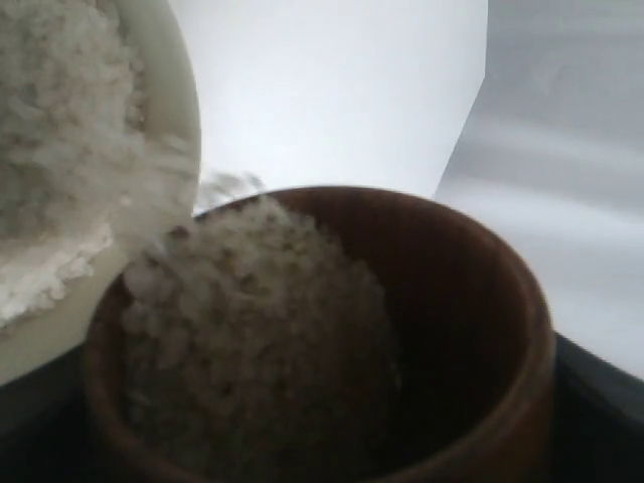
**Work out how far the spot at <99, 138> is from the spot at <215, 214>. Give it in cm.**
Close to 6.0 centimeters.

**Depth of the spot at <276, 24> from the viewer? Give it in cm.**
I'd estimate 25.7 centimeters.

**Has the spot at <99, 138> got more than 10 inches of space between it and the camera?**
no

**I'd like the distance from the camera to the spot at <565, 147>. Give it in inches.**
The spot at <565, 147> sits about 28.7 inches away.

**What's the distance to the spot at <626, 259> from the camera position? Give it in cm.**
64.1 centimeters or so.

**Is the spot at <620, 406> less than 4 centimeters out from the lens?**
no

